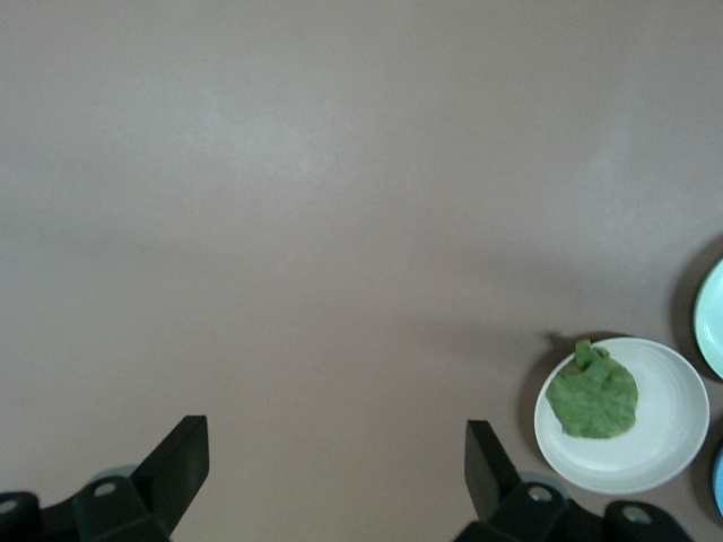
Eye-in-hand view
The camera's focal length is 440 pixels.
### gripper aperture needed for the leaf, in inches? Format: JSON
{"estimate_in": 4.4}

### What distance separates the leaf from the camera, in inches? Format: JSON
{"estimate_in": 20.3}

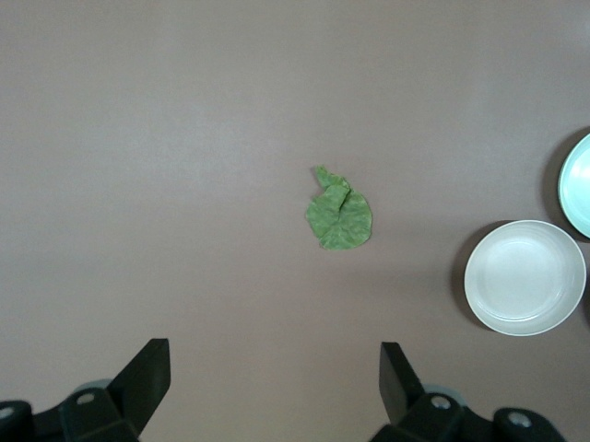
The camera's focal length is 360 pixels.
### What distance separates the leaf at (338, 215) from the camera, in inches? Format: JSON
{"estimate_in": 23.8}

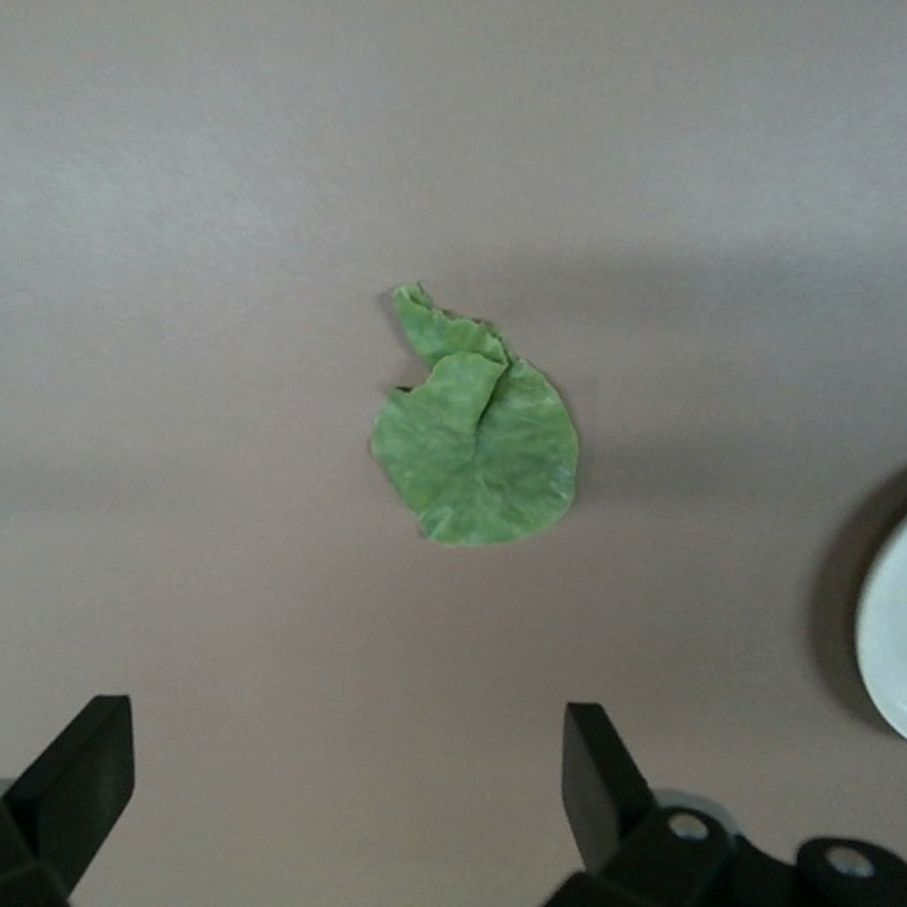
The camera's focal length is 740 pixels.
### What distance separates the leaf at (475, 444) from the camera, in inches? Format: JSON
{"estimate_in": 15.4}

